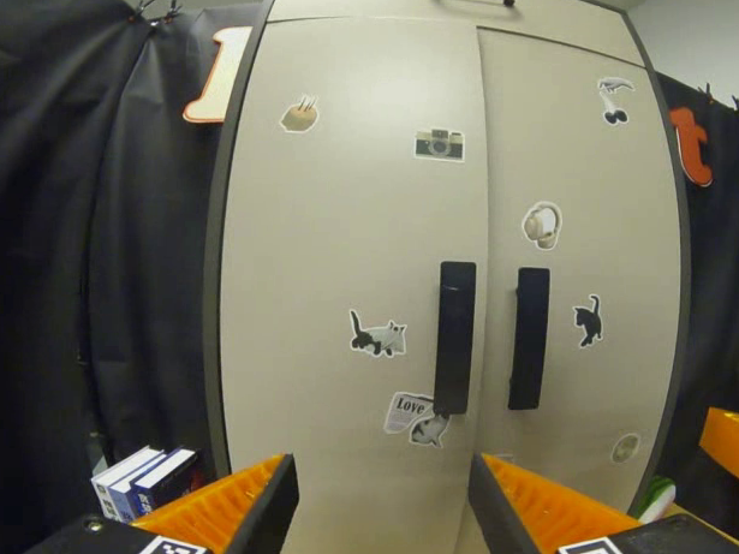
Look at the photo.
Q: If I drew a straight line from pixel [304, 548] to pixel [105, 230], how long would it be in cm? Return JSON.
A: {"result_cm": 68.6}
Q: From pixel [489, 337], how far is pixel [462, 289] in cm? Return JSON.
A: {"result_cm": 6.0}
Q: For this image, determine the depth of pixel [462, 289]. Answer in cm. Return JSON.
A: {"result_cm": 30.2}
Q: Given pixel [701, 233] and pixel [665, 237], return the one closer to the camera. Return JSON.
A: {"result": "pixel [665, 237]"}
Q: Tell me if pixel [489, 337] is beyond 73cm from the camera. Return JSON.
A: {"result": false}
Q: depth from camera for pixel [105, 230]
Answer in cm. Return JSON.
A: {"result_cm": 61.1}
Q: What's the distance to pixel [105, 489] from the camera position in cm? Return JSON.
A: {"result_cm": 35.4}
